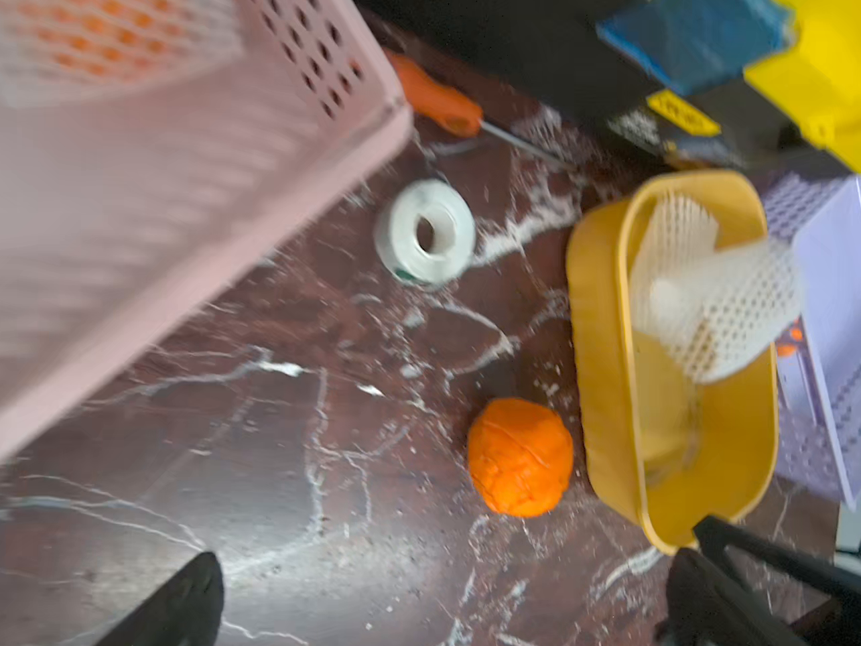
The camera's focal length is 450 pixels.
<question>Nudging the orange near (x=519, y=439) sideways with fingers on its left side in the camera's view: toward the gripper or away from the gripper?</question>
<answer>Away from the gripper.</answer>
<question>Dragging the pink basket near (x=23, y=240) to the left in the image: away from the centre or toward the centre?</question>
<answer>Away from the centre.</answer>
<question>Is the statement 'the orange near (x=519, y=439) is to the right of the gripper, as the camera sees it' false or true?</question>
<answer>True.</answer>
